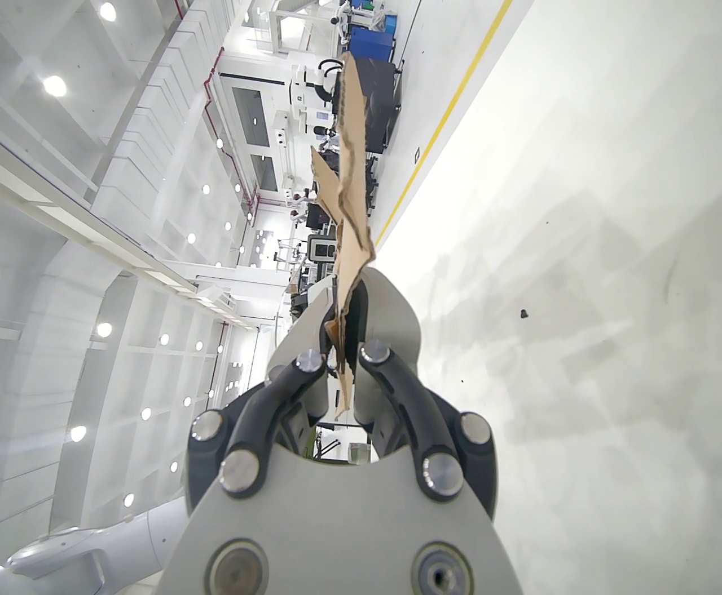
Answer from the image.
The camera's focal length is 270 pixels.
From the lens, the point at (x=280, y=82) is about 534 cm away.
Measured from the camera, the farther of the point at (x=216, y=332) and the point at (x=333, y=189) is the point at (x=216, y=332).
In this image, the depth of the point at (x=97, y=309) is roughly 388 cm.
